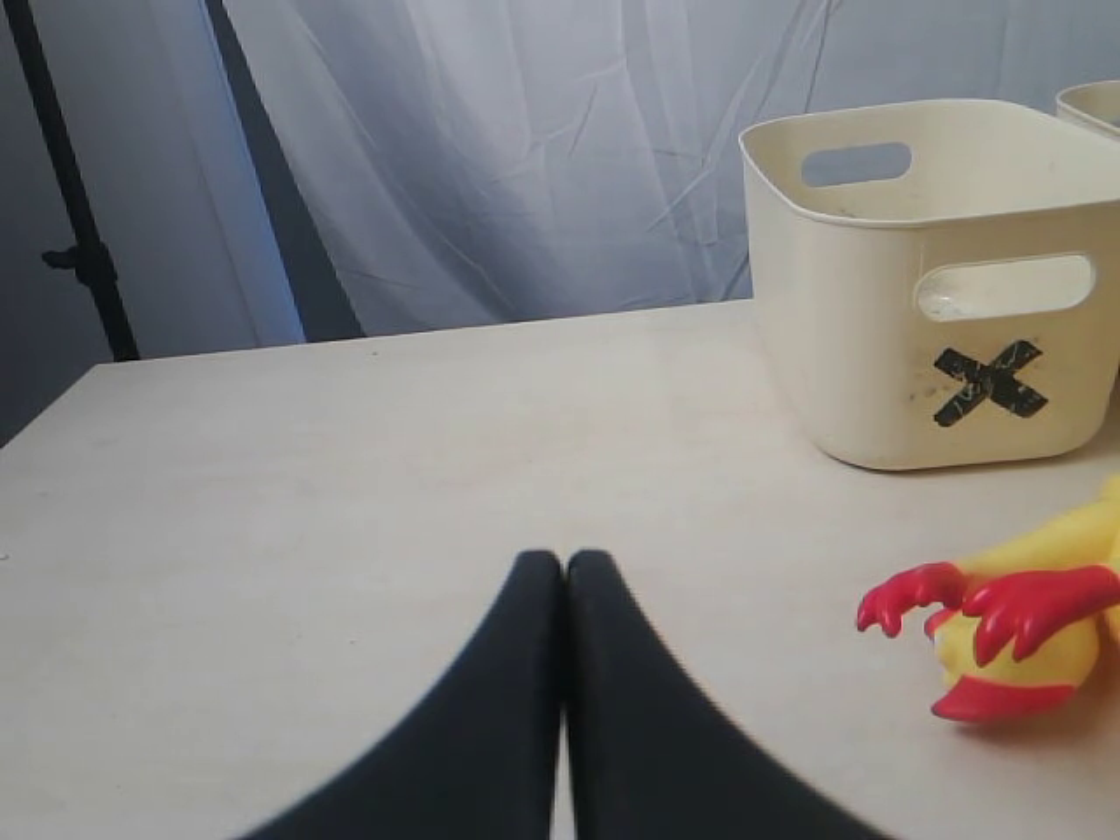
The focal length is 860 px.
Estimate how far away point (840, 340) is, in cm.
42.9
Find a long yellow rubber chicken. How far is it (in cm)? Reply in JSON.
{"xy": [1017, 629], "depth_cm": 24.4}
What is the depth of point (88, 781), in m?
0.35
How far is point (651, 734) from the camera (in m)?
0.07
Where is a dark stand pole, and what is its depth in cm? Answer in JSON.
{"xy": [91, 261], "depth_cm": 77.7}
